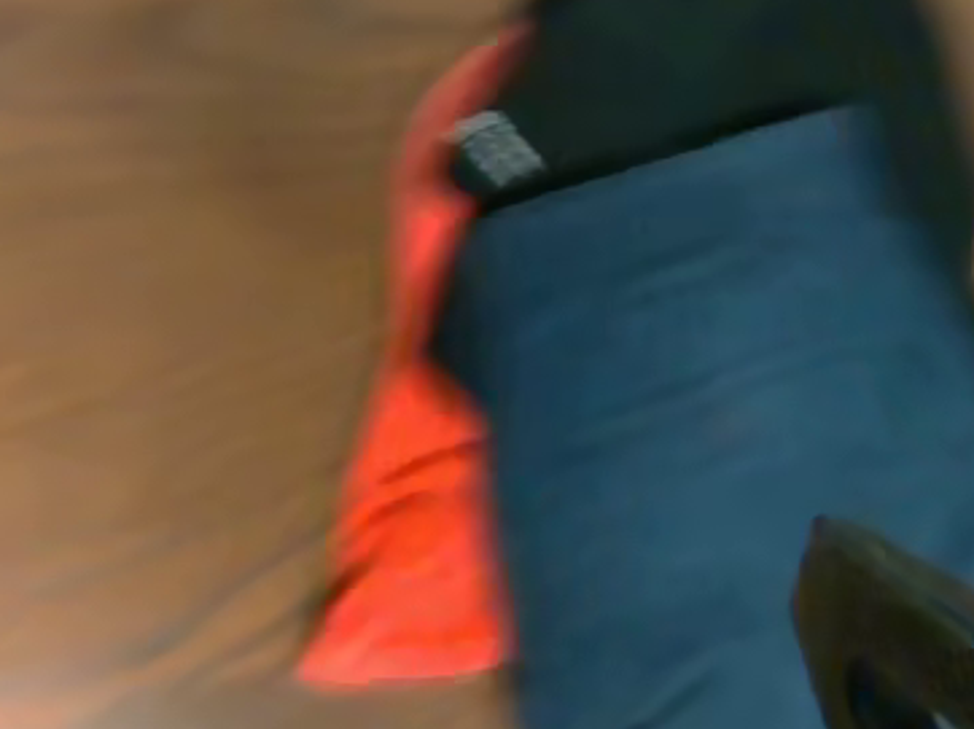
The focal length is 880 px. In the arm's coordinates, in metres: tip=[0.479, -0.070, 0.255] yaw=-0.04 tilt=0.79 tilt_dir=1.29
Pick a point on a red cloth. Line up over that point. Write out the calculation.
Red cloth: pixel (410, 515)
Going straight down, the gripper lands at: (206, 571)
Offset right in the picture ≈ 0.080 m
Offset up in the picture ≈ 0.022 m
Picture right, in the arm's axes = (cos(yaw), sin(yaw)) = (cos(-0.04), sin(-0.04)) = (0.999, -0.040)
Picture up, in the arm's axes = (-sin(yaw), cos(yaw)) = (0.040, 0.999)
Move = offset right × picture right + offset up × picture up = 0.080 × (0.999, -0.040) + 0.022 × (0.040, 0.999) = (0.081, 0.019) m
Target = tip + move = (0.479, -0.070) + (0.081, 0.019) = (0.560, -0.051) m
Distance to move = √(0.081² + 0.019²) = 0.083 m
Already lined up (within 0.02 m)? 0.083 ≥ 0.02, so no
